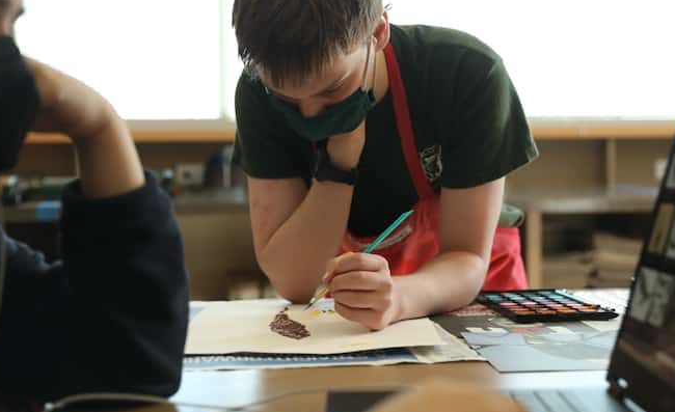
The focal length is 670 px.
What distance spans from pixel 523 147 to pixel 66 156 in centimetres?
228

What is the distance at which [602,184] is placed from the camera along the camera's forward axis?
3.08 m

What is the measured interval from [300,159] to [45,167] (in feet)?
6.66

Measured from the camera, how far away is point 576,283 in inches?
100

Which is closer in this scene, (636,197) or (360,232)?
(360,232)

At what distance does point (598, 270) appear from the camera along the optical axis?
248cm

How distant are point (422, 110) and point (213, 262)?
1.87 metres

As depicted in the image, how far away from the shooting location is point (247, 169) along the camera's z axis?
4.10ft

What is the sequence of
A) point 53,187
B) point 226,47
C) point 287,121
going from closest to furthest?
point 287,121
point 53,187
point 226,47

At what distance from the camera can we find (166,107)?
9.78 feet

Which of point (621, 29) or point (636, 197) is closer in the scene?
point (636, 197)

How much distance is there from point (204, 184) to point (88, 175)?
7.30 ft

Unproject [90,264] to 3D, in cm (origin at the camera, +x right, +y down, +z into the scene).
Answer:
(-24, 6, 68)

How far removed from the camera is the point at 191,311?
108 cm

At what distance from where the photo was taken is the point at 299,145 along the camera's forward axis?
4.08 ft

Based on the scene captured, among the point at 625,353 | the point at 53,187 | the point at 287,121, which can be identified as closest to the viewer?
the point at 625,353

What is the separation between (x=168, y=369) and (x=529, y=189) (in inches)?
103

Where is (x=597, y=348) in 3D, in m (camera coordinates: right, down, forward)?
(0.31, 0.17, 0.79)

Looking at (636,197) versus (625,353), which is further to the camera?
(636,197)

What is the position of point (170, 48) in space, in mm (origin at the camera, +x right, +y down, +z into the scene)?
(-722, -686, 2943)

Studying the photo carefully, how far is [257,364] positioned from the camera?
0.77 metres

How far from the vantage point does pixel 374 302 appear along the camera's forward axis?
877 millimetres

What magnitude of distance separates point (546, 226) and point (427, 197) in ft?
5.73
